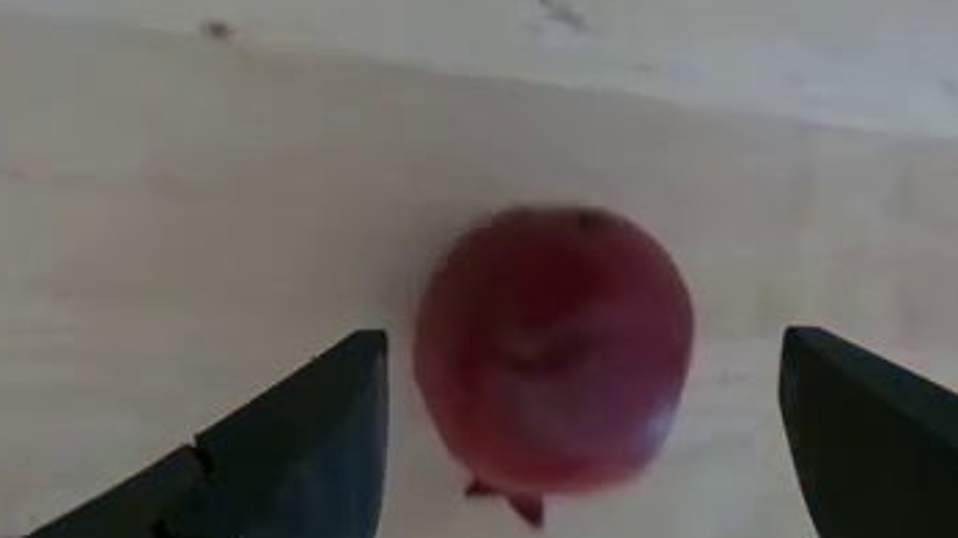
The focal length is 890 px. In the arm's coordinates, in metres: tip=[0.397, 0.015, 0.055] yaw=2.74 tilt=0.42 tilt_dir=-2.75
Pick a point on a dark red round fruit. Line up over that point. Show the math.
Dark red round fruit: pixel (555, 347)
Spot straight below the gripper: (516, 322)
Gap right in the image ≈ 0.005 m
Gap up in the image ≈ -0.003 m
Image right, in the arm's axes = (cos(yaw), sin(yaw)) = (cos(2.74), sin(2.74)) = (-0.920, 0.391)
Image up, in the arm's axes = (-sin(yaw), cos(yaw)) = (-0.391, -0.920)
Move = gap right × image right + gap up × image up = 0.005 × (-0.920, 0.391) + (-0.003) × (-0.391, -0.920) = (-0.003, 0.005) m
New position = tip + move = (0.397, 0.015) + (-0.003, 0.005) = (0.394, 0.020) m
Distance to move = √((-0.003)² + 0.005²) = 0.006 m
Lined up before moving (within 0.02 m)? 0.006 < 0.02, so yes
